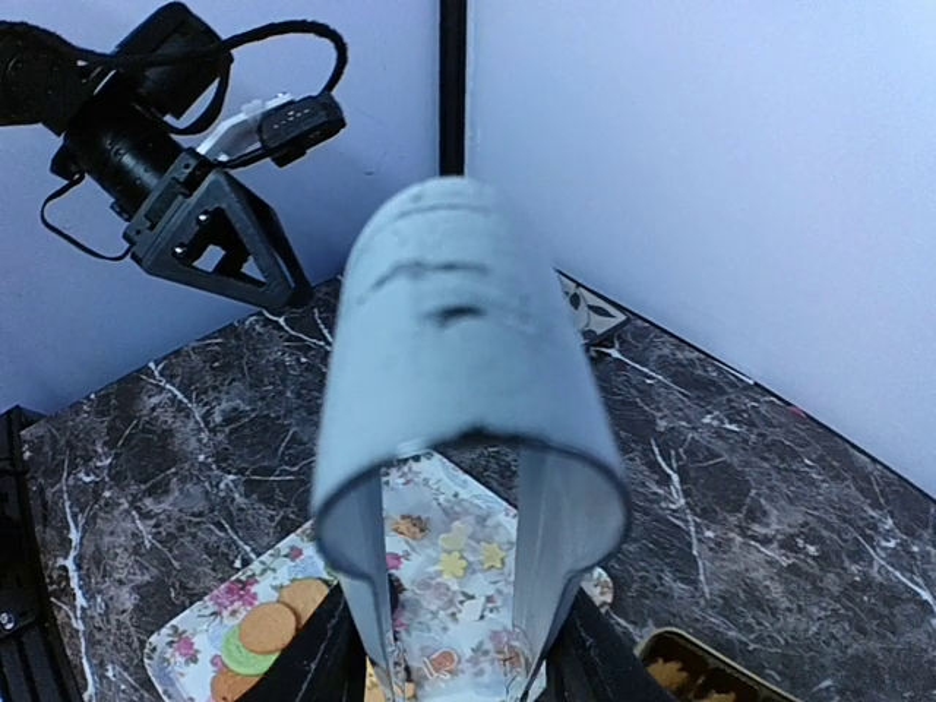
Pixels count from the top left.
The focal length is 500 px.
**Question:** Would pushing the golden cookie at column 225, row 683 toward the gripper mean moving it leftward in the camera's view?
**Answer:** no

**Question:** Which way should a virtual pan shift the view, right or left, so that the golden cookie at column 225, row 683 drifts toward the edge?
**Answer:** right

